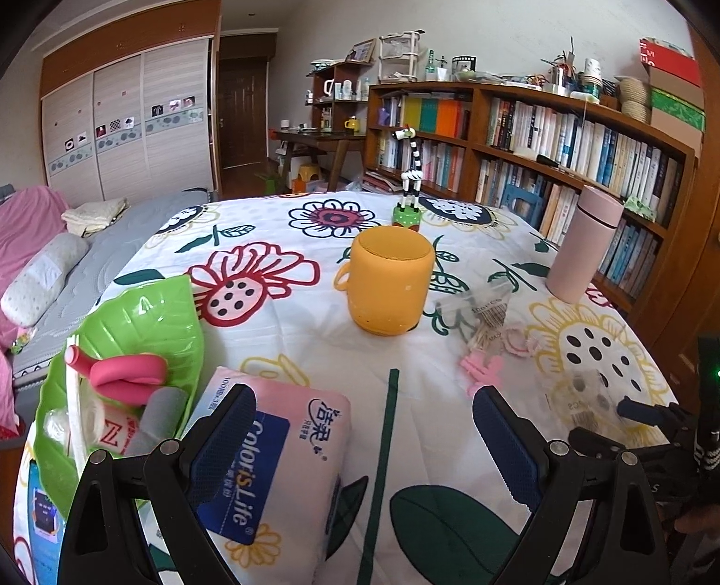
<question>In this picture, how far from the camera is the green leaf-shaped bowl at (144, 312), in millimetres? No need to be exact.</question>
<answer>224</answer>
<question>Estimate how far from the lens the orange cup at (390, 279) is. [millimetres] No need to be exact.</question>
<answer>216</answer>
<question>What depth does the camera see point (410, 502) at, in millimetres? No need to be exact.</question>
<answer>143</answer>
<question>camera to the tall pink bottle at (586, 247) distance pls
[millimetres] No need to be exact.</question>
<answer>278</answer>
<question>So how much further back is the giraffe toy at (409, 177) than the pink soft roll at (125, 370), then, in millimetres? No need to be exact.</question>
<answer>260</answer>
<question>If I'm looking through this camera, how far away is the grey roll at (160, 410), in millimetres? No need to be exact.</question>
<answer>144</answer>
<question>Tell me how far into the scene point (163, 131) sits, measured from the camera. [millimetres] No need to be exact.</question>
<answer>2272</answer>
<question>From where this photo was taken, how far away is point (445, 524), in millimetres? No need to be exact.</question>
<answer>130</answer>
